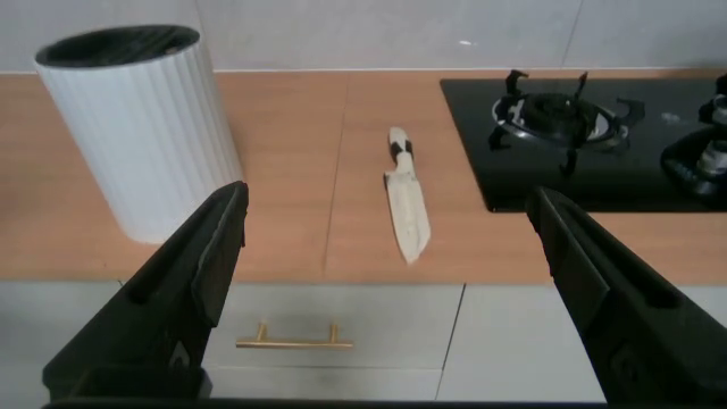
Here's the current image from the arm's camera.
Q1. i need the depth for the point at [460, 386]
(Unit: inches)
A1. 22.8

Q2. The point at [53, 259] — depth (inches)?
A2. 15.6

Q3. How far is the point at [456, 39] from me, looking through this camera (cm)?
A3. 80.1

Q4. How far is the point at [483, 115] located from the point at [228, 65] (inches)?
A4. 23.0

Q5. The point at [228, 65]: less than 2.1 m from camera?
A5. Yep.

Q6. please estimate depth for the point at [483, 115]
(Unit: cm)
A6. 64.4

